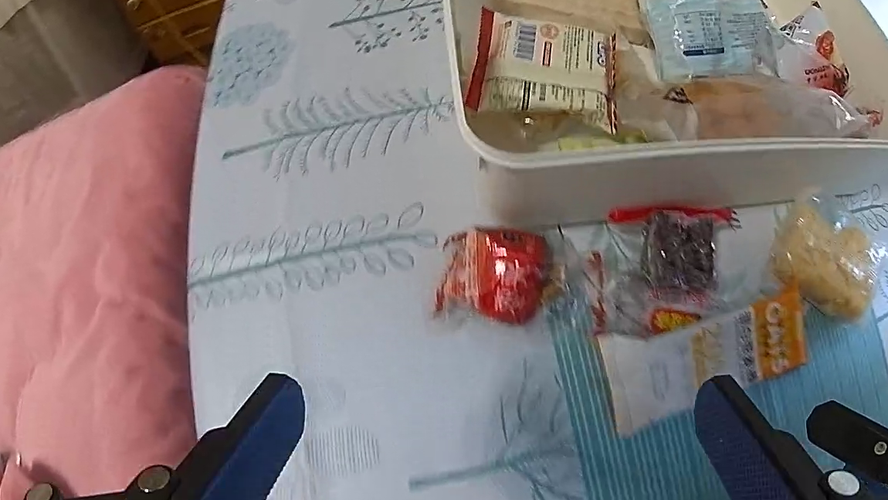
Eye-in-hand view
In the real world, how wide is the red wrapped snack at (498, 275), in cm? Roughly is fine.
Approximately 6 centimetres
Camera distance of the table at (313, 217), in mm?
Approximately 263 millimetres
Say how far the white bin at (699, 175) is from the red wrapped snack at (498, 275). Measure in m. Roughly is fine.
Approximately 0.11 metres
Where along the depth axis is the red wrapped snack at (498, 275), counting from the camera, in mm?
Approximately 223 millimetres
